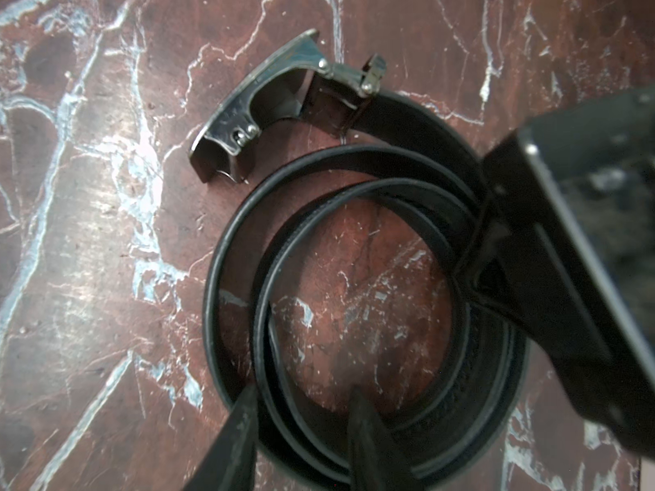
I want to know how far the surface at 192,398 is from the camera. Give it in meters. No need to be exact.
0.13 meters

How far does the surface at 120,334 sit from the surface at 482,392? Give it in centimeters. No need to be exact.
17 centimeters

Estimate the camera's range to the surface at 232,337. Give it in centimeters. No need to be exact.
13 centimeters

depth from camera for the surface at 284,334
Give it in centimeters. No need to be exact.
14 centimeters

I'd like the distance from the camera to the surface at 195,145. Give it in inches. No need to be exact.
4 inches

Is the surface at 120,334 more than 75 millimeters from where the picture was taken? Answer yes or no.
Yes

